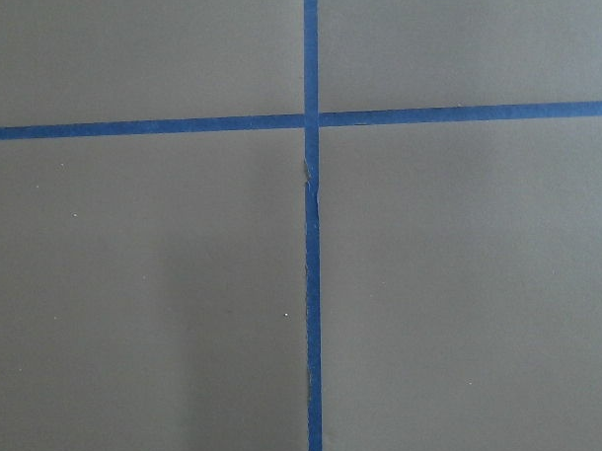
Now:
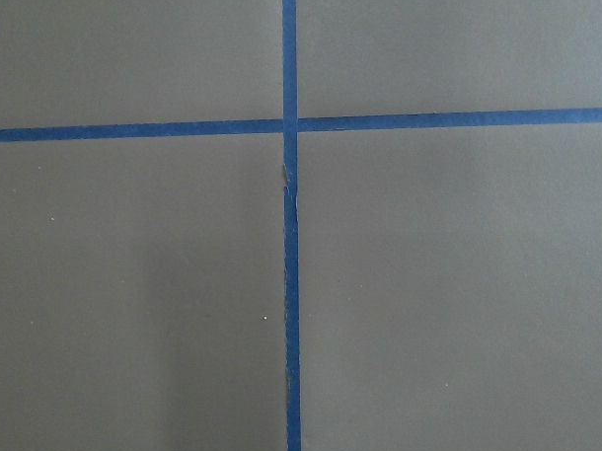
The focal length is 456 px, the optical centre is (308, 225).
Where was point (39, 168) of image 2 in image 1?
[62, 164]
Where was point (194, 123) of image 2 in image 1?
[215, 119]
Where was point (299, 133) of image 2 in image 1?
[320, 128]
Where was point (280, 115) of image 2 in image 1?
[301, 110]
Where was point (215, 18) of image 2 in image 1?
[236, 12]
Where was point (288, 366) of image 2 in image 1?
[310, 363]
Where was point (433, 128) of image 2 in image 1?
[458, 122]
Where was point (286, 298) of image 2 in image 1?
[308, 295]
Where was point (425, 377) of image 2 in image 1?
[449, 375]
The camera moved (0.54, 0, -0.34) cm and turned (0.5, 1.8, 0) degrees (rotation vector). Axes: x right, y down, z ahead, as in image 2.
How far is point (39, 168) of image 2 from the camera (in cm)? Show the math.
Match in image 1: (62, 164)
Lens distortion: small
Without the rotation = (62, 164) rotated by (-0.5, -1.8, 0) degrees = (43, 167)
Shift in x = 43 - 39 = 4 px, too small to triangulate
Depth ≈ 34.7 cm
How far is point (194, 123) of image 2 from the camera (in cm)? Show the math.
Match in image 1: (215, 119)
Lens distortion: small
Without the rotation = (215, 119) rotated by (-0.5, -1.8, 0) degrees = (200, 122)
Shift in x = 200 - 194 = 6 px, too small to triangulate
Depth ≈ 34.2 cm
